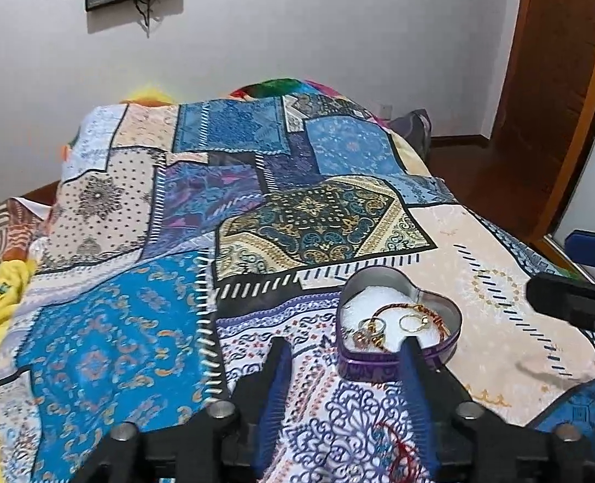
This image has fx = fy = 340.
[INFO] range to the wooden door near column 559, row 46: 117.9 centimetres.
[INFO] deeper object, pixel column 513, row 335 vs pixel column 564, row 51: Pixel column 564, row 51.
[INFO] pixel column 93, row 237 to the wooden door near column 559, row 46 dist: 213.8 centimetres.
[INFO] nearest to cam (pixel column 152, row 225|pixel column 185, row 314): Pixel column 185, row 314.
